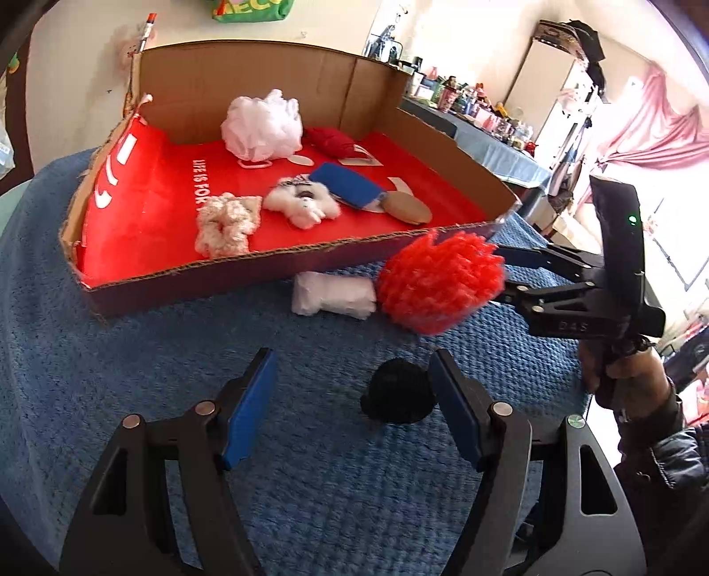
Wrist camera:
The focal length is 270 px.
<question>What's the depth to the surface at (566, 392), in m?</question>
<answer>It's about 0.17 m away.</answer>
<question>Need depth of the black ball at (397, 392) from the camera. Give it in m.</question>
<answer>About 0.12 m.</answer>
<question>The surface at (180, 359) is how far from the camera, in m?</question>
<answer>Looks like 0.12 m.</answer>
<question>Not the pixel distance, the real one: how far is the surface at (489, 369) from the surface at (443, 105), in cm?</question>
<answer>Around 141 cm, point to point.</answer>
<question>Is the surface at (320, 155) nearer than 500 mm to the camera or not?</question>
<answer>yep</answer>
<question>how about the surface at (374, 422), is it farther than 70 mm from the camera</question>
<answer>yep</answer>
